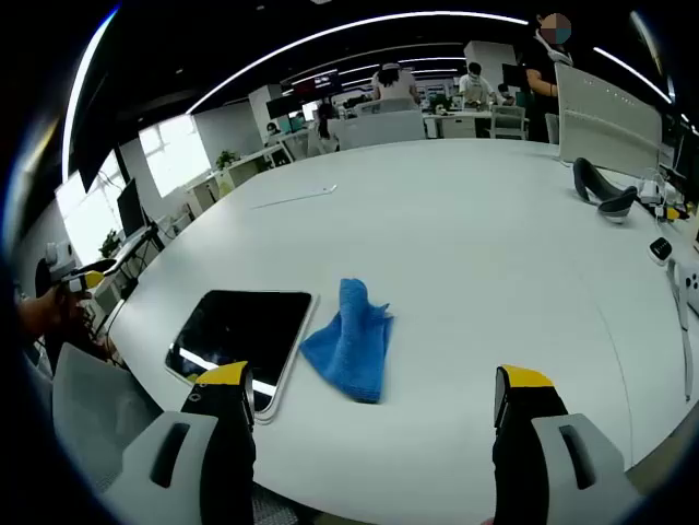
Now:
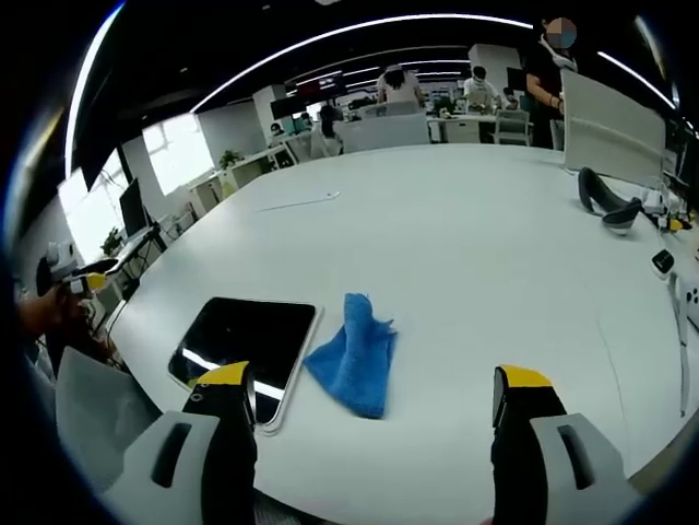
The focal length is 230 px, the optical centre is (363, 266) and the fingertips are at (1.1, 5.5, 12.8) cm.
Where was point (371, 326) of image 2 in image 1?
[367, 310]
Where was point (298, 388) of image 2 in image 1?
[294, 374]
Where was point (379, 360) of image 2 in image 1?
[375, 344]
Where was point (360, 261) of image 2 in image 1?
[356, 251]
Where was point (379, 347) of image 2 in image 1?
[375, 331]
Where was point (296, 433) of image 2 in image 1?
[292, 421]
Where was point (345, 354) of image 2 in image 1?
[341, 338]
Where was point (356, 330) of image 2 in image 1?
[352, 313]
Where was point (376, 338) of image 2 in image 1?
[371, 323]
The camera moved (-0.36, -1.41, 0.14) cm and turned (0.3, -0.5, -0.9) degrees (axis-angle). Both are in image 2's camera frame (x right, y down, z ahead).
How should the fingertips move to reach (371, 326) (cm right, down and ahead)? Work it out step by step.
Match in image 1: (367, 310)
Lens distortion: small
With the camera's turn undone = (367, 310) rotated by (-0.3, 0.5, 0.9) degrees = (368, 311)
Disparity in y = 311 - 326 = -15 px
Pixels from centre = 311 - 266 = 45 px
Depth = (focal length · move down - pixels from centre · move ahead) / disparity = (230 · (-1.41) - 45 · 0.14) / (-15) = (-324.3 - 6.3) / (-15) = -330.6 / (-15) = 22.0 cm
Right of the camera ≈ 0.9 cm
Down from the camera ≈ 5.9 cm
Offset = (right, down, depth) - fingertips = (0.9, 5.9, 22.0) - (1.1, 5.5, 12.8) = (-0.2, 0.4, 9.2) cm
Between the fingers? no
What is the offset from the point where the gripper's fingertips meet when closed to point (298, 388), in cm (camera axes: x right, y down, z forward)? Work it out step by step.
Match in image 1: (294, 374)
Lens distortion: too large to triangulate
Estimated depth ≈ 19.8 cm
Right of the camera ≈ -6.4 cm
Down from the camera ≈ 12.1 cm
Offset = (right, down, depth) - fingertips = (-6.4, 12.1, 19.8) - (1.1, 5.5, 12.8) = (-7.5, 6.6, 7.0) cm
Between the fingers? no
